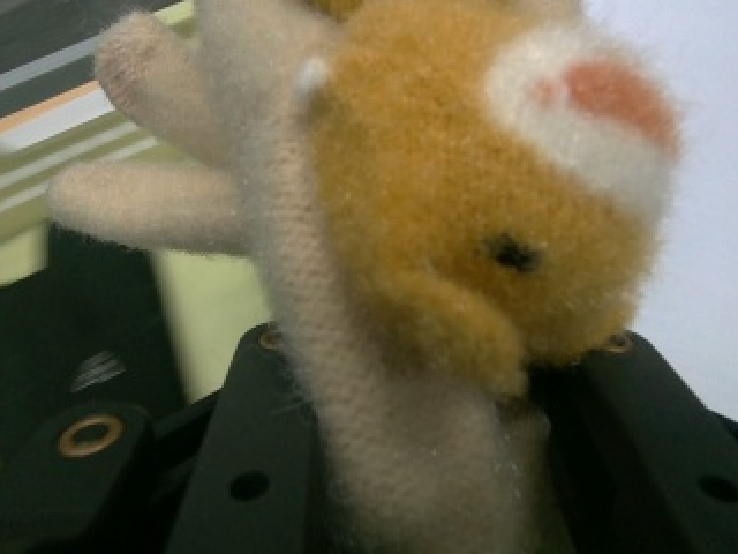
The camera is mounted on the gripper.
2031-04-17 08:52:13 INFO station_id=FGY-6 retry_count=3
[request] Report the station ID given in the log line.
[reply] The station ID is FGY-6.
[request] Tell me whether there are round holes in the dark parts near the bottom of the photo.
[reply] Yes, the dark parts have round holes in them.
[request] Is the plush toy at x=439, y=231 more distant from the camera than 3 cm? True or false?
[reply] true
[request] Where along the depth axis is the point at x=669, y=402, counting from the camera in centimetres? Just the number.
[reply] 6.6
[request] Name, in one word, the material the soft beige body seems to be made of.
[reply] Wool
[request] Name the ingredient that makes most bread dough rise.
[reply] Yeast
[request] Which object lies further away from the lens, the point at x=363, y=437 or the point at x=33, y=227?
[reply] point at x=33, y=227
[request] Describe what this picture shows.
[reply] A fuzzy knitted toy animal with an orange-brown head and a beige body is held between dark gripper jaws.
